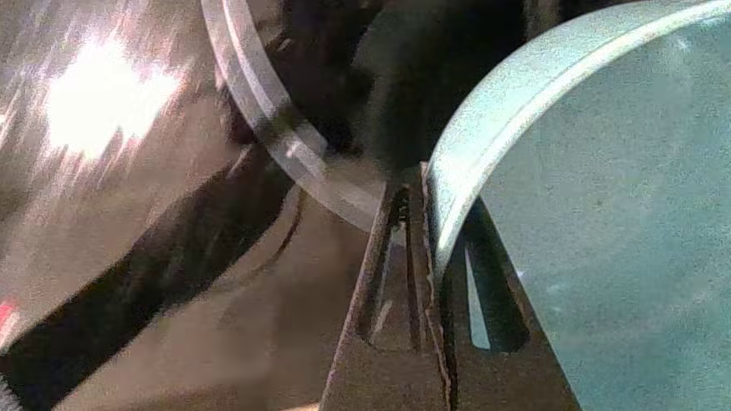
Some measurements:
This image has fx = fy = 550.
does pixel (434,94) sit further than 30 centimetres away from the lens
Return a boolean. false
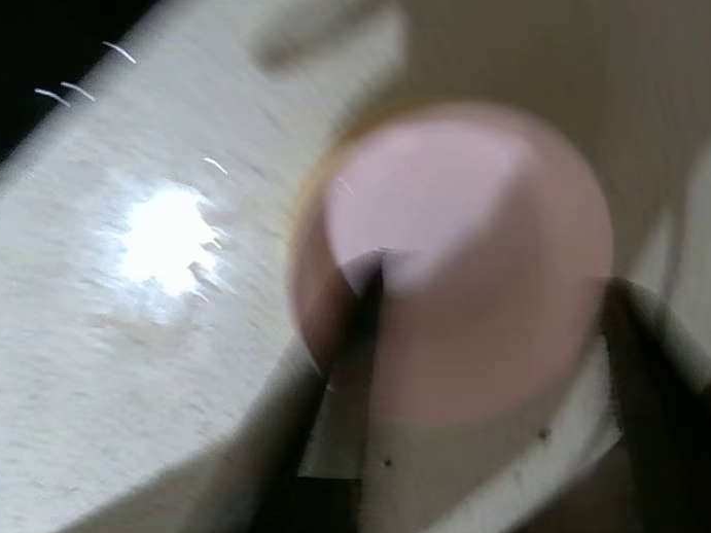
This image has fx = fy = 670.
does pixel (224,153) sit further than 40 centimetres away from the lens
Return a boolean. false
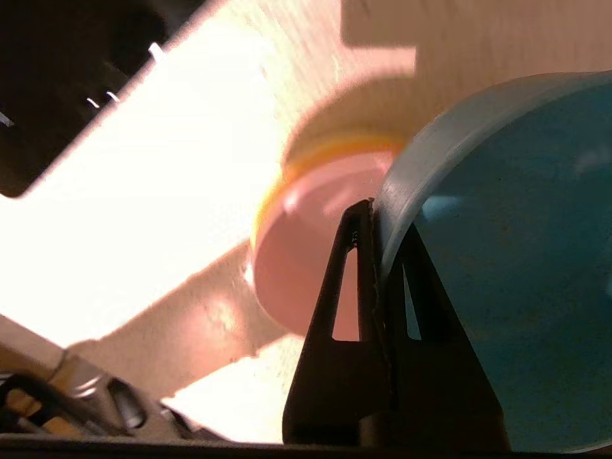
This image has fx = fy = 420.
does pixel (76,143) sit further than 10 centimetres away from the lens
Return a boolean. true
